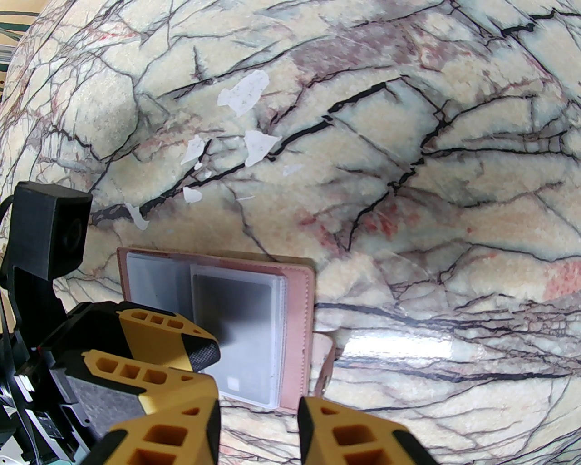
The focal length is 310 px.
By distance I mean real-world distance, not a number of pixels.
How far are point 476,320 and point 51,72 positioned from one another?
1.637 feet

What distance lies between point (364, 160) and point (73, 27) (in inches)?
15.37

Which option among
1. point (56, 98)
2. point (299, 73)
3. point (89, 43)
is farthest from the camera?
point (56, 98)

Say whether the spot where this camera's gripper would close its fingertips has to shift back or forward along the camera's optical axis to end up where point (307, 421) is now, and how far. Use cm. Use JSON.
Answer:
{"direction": "back", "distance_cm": 2.2}

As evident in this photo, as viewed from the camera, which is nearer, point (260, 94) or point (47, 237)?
point (47, 237)

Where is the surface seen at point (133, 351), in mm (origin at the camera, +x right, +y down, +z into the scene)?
(-79, 71, 164)

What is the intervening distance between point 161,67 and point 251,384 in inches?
9.28

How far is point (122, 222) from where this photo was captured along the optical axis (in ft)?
0.755

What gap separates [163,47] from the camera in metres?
0.194

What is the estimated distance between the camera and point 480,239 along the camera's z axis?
0.409 ft

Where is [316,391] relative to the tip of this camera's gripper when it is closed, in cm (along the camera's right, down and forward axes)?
(3.1, 4.7, 7.6)

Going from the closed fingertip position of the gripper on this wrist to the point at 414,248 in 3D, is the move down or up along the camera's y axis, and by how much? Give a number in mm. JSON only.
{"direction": "up", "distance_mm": 42}

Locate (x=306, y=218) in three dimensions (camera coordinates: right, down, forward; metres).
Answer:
(0.024, -0.009, 0.165)

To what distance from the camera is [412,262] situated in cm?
14.3

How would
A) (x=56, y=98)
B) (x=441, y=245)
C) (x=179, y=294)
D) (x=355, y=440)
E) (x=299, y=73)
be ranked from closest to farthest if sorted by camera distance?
(x=355, y=440) < (x=441, y=245) < (x=299, y=73) < (x=179, y=294) < (x=56, y=98)

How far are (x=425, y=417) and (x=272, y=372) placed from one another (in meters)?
0.107

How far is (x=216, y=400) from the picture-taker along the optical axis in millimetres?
80

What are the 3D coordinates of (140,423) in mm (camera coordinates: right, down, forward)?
(-32, 49, 63)

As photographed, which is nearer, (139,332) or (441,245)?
(441,245)

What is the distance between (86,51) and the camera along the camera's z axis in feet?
0.791

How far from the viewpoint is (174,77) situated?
0.192 meters

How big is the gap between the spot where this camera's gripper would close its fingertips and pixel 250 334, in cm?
8.7

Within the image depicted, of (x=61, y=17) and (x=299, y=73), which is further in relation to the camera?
(x=61, y=17)

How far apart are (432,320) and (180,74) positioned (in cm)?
22.5

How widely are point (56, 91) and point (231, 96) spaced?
27.0cm

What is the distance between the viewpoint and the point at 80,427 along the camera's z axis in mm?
107

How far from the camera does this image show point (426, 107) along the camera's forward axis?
12.8 centimetres
